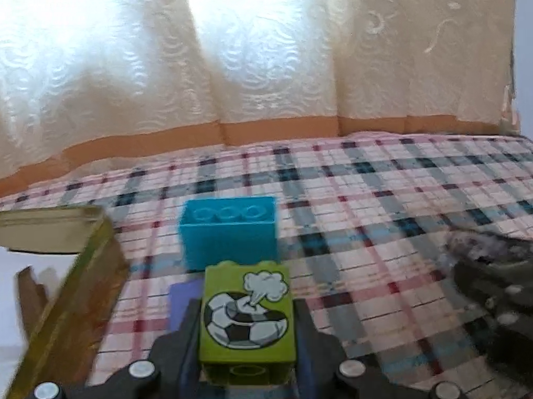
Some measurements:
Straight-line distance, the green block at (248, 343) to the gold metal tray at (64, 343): 105 mm.
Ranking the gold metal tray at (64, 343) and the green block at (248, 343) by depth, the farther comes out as the gold metal tray.
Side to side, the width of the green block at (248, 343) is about 30 mm.
